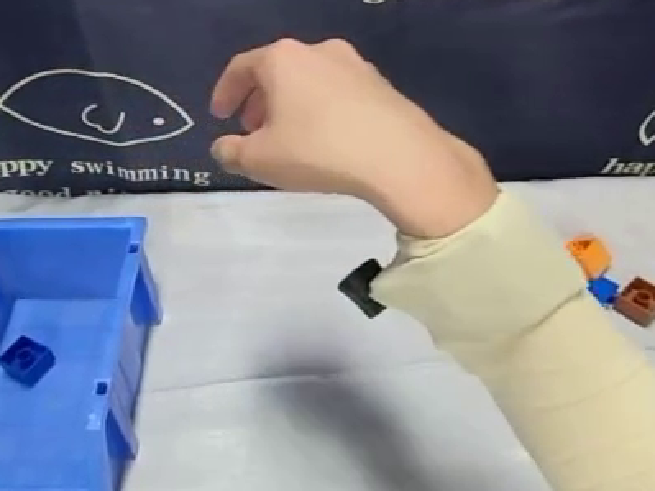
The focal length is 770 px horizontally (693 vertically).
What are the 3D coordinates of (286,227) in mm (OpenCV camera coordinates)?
(-39, -19, 712)

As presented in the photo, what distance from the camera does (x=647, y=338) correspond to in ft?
2.196

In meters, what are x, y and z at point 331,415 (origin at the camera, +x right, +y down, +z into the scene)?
(0.001, 0.147, 0.614)

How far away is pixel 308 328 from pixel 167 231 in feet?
0.593

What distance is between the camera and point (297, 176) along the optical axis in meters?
0.352

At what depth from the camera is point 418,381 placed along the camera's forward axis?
0.624 m

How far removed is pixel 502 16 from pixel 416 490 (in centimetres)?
40.0

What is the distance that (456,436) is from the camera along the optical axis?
59.9 centimetres

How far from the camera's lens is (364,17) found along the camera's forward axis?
0.585 m

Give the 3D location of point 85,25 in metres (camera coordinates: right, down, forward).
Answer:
(-0.191, -0.192, 0.586)

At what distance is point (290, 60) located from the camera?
0.363m

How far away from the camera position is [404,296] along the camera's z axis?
1.175 feet

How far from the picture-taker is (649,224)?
724mm

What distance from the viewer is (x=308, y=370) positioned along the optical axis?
636 millimetres
